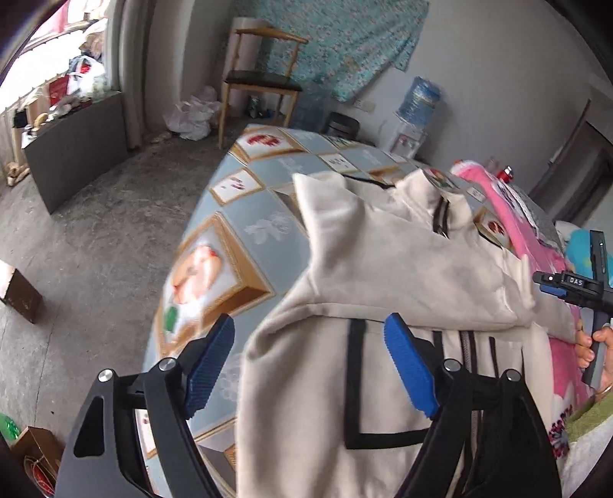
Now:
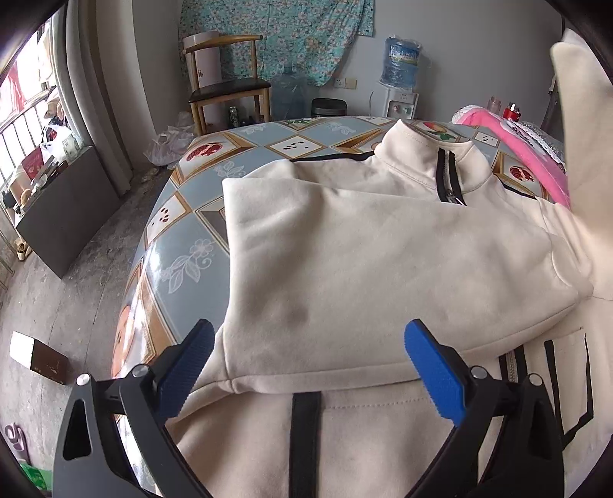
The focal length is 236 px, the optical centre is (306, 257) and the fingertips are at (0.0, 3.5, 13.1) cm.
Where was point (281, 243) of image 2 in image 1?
[342, 229]
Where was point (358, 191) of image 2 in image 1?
[384, 210]
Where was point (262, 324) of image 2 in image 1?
[334, 273]
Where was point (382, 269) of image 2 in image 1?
[396, 262]
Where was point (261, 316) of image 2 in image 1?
[333, 269]
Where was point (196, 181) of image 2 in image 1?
[263, 164]
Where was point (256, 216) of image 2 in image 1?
[325, 207]
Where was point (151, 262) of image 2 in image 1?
[232, 217]
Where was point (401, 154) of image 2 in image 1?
[415, 193]
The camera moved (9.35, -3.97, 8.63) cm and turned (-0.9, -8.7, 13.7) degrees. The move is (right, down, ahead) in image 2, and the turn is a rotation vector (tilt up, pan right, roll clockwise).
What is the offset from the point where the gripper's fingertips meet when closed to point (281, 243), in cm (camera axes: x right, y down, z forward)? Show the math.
Match in image 1: (342, 229)
Lens distortion: small
With the camera's turn undone = (342, 229) rotated by (0.9, 8.7, -13.7) degrees = (371, 212)
Parallax in x = 371 - 281 = 90 px
Pixels from centre = 371 - 306 = 65 px
Depth = (focal length × move right - pixels from centre × move ahead) / parallax = (236 × 9.35 - 65 × 8.63) / 90 = (2206.6 - 560.95) / 90 = 1645.65 / 90 = 18.3 cm
Right of the camera = (x - centre x) × depth / focal length = (281 - 306) × 18.3 / 236 = -1.9 cm
Down from the camera = (y - centre y) × depth / focal length = (243 - 257) × 18.3 / 236 = -1.1 cm
Offset = (right, down, depth) - fingertips = (-1.9, -1.1, 18.3) - (0.0, 3.5, 13.1) = (-1.9, -4.6, 5.2) cm
Between the fingers? no
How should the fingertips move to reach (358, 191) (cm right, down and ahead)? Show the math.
Match in image 1: (384, 210)
Lens distortion: small
With the camera's turn undone = (384, 210) rotated by (0.9, 8.7, -13.7) degrees = (411, 180)
Parallax in x = 411 - 358 = 53 px
Pixels from centre = 411 - 306 = 105 px
Depth = (focal length × move right - pixels from centre × move ahead) / parallax = (236 × 9.35 - 105 × 8.63) / 53 = (2206.6 - 906.15) / 53 = 1300.45 / 53 = 24.5 cm
Right of the camera ≈ 5.6 cm
Down from the camera ≈ -7.2 cm
Offset = (right, down, depth) - fingertips = (5.6, -7.2, 24.5) - (0.0, 3.5, 13.1) = (5.6, -10.7, 11.4) cm
Between the fingers? no
